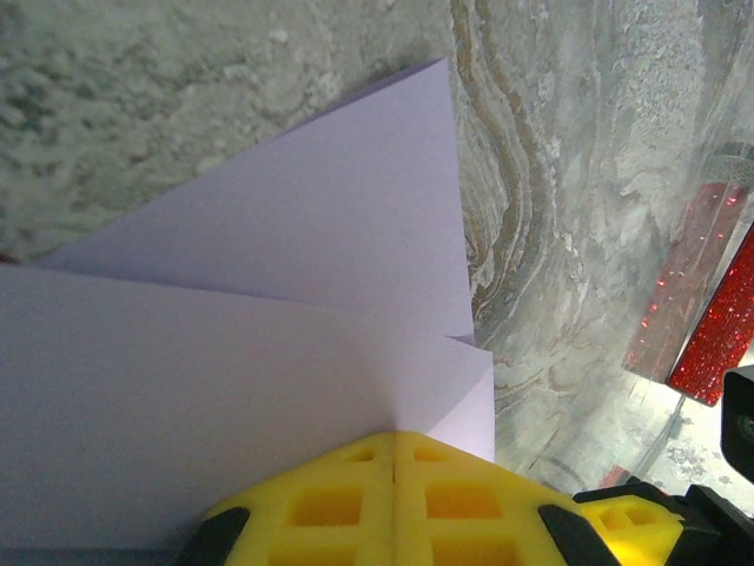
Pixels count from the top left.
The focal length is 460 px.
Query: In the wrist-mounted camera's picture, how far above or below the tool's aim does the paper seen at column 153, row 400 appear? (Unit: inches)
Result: 1.4 inches up
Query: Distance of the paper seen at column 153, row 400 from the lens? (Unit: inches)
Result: 2.1 inches
